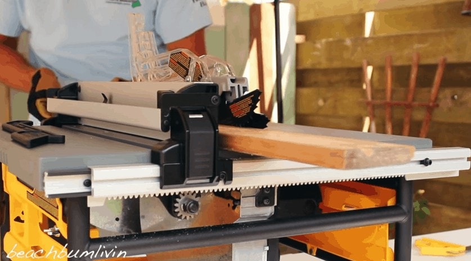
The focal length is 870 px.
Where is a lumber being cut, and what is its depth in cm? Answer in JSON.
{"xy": [315, 147], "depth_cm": 156.9}
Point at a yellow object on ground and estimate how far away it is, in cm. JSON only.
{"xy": [439, 247], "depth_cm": 209.6}
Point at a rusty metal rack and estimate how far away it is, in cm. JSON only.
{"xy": [408, 99], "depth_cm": 322.1}
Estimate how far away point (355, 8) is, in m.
3.540
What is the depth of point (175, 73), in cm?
192.2
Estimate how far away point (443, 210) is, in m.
3.167
